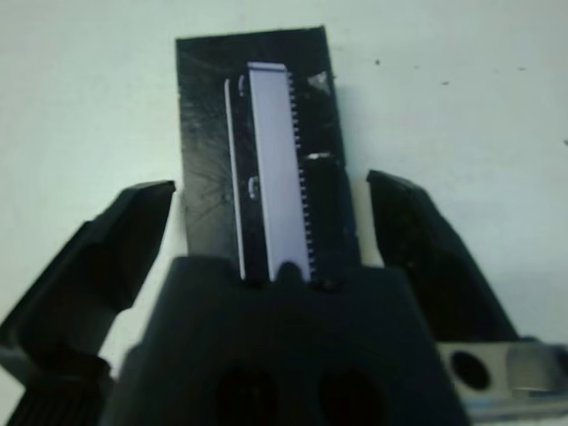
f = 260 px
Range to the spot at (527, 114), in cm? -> Approx. 10.2 cm
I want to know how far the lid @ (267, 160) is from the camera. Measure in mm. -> Approx. 81 mm
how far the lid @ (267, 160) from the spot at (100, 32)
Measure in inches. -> Approx. 3.9 in
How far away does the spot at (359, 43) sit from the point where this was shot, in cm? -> Approx. 10.7 cm
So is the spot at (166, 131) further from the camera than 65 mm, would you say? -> Yes
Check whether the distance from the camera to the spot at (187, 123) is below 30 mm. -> No
